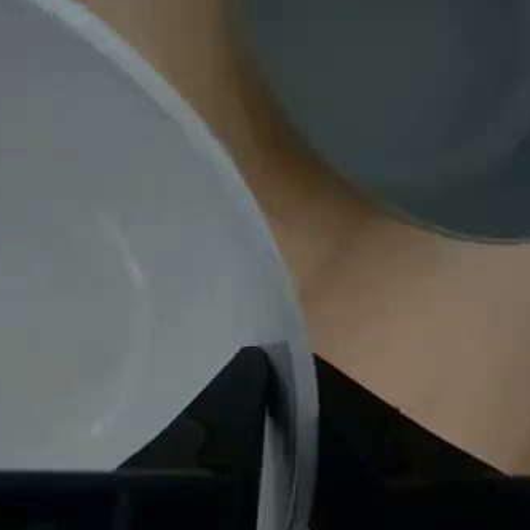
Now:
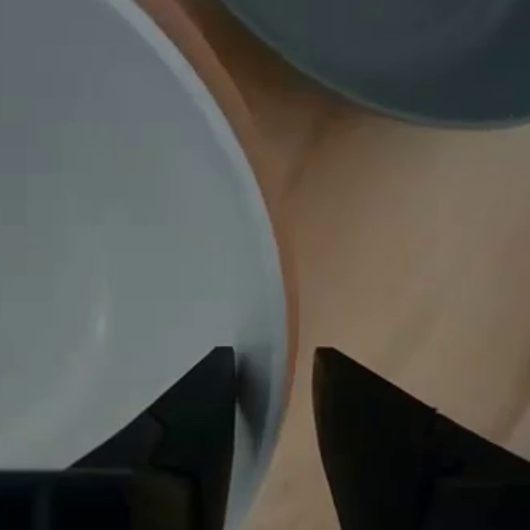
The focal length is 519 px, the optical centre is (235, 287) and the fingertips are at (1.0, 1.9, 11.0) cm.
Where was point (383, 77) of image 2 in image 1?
[408, 189]
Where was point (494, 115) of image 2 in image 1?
[499, 232]
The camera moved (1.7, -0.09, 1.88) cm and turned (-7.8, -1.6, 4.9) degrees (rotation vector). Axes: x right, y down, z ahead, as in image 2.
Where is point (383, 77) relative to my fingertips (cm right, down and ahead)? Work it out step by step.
Same point in image 1: (408, 189)
Lens distortion: small
Corrected for the turn = (408, 189) rotated by (7.8, 1.6, -4.9) degrees = (419, 96)
Disparity in x = 419 - 383 = 36 px
Pixels from centre = 419 - 235 = 184 px
Depth = (focal length * move right - pixels from centre * move ahead) / disparity = (519 * 1.7 - 184 * 1.88) / 36 = (882.3 - 345.92) / 36 = 536.38 / 36 = 14.9 cm
Right of the camera = (x - centre x) * depth / focal length = (383 - 235) * 14.9 / 519 = 4.2 cm
Down from the camera = (y - centre y) * depth / focal length = (77 - 287) * 14.9 / 519 = -6.0 cm
Offset = (right, down, depth) - fingertips = (4.2, -6.0, 14.9) - (1.0, 1.9, 11.0) = (3.2, -7.9, 3.9) cm
Between the fingers? no
